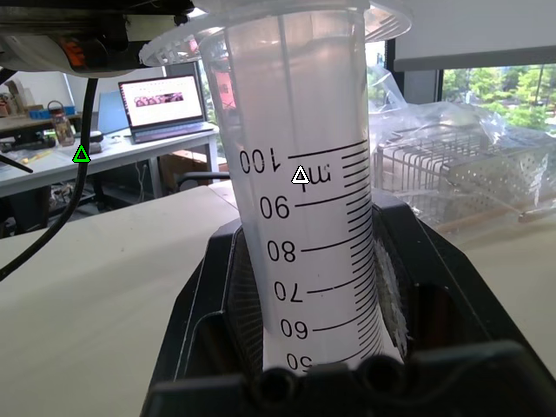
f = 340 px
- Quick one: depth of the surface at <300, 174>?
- Maybe 6.8 cm.
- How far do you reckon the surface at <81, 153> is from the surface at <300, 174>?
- It comes to 16.0 cm.
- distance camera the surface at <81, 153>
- The surface at <81, 153> sits about 18.2 cm away.
